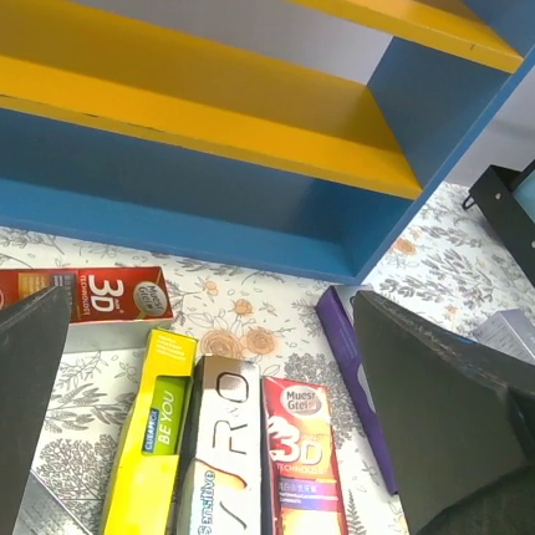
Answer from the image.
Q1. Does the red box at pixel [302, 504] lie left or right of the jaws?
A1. Right.

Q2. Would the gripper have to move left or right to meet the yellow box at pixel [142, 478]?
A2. Left.

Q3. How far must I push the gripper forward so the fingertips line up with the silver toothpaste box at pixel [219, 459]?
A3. Approximately 14 mm.

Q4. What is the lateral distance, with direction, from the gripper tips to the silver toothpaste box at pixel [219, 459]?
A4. Right 5 mm.

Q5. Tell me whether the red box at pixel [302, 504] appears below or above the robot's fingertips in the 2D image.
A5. Below.

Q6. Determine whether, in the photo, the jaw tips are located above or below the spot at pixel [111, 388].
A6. Above.

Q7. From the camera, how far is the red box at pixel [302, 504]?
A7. Approximately 321 mm.

